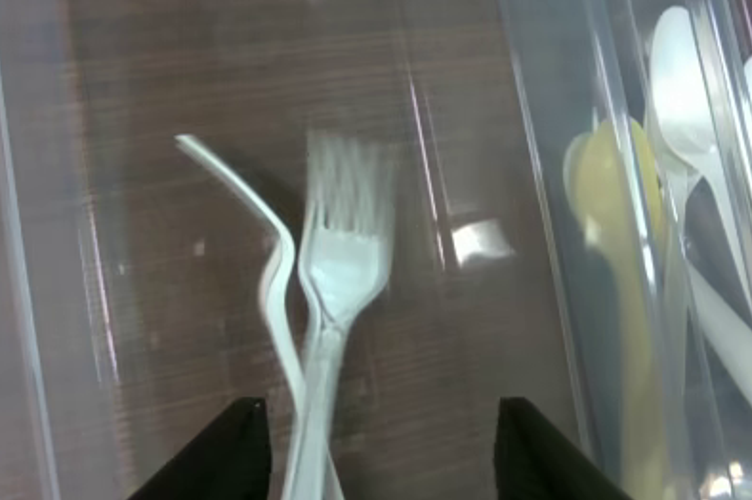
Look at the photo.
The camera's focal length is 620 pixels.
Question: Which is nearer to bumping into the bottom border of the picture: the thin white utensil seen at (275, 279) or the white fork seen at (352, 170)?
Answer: the thin white utensil

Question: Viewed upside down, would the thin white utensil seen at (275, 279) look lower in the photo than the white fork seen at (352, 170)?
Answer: no

